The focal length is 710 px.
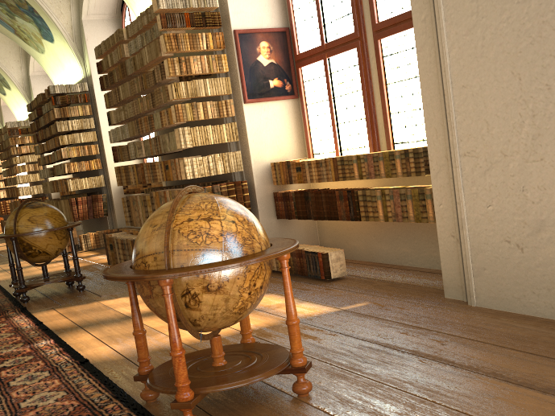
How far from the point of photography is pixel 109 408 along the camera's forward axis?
4832 millimetres

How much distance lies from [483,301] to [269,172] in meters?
4.66

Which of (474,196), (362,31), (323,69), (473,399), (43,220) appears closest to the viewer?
(473,399)

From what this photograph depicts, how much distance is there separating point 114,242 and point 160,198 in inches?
75.6

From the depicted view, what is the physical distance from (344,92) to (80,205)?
9.32 metres

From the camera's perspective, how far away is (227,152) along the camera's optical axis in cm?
1049

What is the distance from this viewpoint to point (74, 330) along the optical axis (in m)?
7.76

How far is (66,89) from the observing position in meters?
16.6

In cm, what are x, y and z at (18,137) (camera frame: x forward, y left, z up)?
(2361, 836, 228)

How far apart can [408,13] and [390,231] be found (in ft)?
8.65

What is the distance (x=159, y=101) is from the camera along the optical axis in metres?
10.0

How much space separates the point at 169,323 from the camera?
417 centimetres

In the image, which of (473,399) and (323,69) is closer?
(473,399)

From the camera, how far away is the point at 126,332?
7.25m

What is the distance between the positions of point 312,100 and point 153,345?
4765 mm

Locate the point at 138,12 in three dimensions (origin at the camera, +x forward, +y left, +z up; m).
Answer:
(12.79, 2.43, 3.41)

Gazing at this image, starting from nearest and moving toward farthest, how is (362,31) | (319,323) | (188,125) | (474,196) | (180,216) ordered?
(180,216) < (474,196) < (319,323) < (362,31) < (188,125)

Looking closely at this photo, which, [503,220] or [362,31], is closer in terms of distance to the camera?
[503,220]

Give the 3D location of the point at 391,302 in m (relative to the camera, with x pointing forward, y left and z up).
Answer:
(6.87, -1.10, -0.92)

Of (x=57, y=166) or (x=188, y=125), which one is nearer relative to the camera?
(x=188, y=125)

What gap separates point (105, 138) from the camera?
17.0m

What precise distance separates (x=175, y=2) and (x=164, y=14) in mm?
238

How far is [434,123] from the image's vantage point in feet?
21.3
